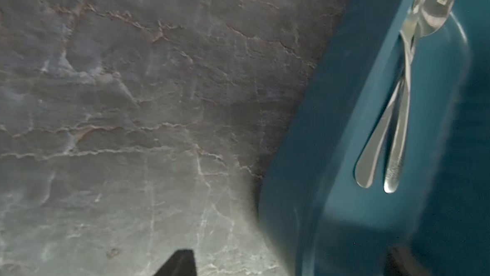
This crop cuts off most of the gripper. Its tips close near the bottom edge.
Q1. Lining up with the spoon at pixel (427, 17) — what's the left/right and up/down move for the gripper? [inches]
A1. 4.4in to the right and 1.9in up

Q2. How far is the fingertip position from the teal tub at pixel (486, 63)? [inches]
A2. 9.8in

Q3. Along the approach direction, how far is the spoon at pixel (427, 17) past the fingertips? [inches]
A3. 6.2in

